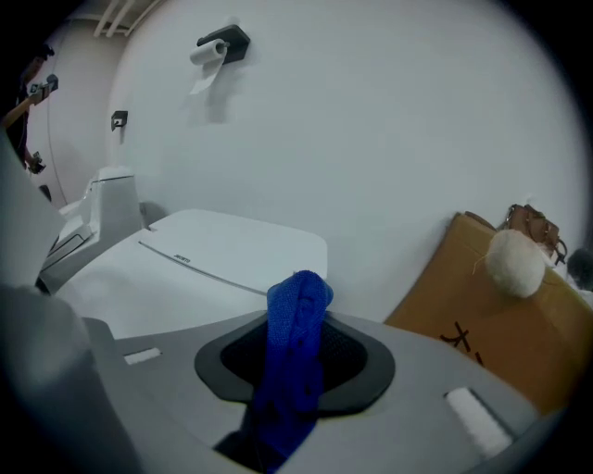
Prompt: is the cloth at x=295, y=351 nearer to camera compared to the spot at x=321, y=110
Answer yes or no.
Response: Yes.

Prompt: What's the distance from my viewpoint to the spot at x=184, y=195, in cm? Digits only.
Response: 51.8

Prompt: More than 30 cm between the camera and the spot at x=296, y=157? Answer yes or no.
Response: Yes.

Prompt: Next: the spot at x=372, y=229 or the spot at x=233, y=264, which is closer to the camera?
Response: spot at x=233, y=264

Prompt: How far off is the cloth at x=295, y=351 from the spot at x=233, y=264, in cm? Digits only.
Response: 15.7

Prompt: I want to know how far the spot at x=286, y=153 is from the camera. In cm, please. Digits only.
Response: 36.0

